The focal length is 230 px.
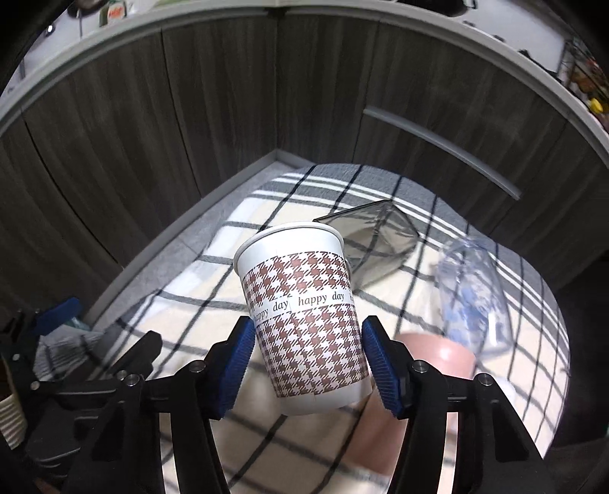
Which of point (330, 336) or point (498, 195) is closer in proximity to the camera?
point (330, 336)

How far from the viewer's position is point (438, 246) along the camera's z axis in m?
0.267

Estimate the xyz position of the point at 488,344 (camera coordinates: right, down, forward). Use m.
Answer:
(0.152, 0.071, 0.145)

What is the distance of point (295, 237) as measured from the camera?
108 millimetres

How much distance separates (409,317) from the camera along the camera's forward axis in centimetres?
21.6

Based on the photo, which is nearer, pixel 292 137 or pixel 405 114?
pixel 405 114

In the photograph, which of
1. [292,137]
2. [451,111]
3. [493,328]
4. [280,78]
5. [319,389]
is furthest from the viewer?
[292,137]

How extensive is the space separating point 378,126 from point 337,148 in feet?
0.682

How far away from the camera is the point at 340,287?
4.29 inches

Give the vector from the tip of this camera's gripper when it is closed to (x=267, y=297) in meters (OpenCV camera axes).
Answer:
(-0.020, -0.020, -0.025)

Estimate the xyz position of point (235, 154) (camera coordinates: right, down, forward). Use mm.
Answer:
(-289, -424, 831)

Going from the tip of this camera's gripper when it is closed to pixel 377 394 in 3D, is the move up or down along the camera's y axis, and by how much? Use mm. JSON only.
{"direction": "down", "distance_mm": 60}

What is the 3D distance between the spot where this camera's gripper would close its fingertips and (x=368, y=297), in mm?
112

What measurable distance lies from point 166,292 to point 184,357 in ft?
0.237

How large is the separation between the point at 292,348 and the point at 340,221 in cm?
13.8

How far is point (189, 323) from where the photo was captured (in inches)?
7.74

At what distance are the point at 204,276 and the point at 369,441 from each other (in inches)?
8.25

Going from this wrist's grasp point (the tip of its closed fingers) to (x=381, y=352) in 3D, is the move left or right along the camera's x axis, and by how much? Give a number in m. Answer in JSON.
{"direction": "right", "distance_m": 0.027}

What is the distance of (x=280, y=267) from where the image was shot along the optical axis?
0.104 meters

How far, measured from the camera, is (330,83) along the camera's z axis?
63.3cm

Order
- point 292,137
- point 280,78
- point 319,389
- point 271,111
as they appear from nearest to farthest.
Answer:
point 319,389
point 280,78
point 271,111
point 292,137

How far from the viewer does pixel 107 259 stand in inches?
21.68

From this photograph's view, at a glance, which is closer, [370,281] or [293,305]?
[293,305]

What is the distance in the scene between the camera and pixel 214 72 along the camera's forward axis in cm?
50.1

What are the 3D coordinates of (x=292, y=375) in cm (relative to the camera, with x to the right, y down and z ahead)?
(-0.7, 5.0, 9.4)

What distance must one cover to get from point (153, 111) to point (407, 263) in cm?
69.8

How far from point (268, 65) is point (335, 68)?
0.264 meters
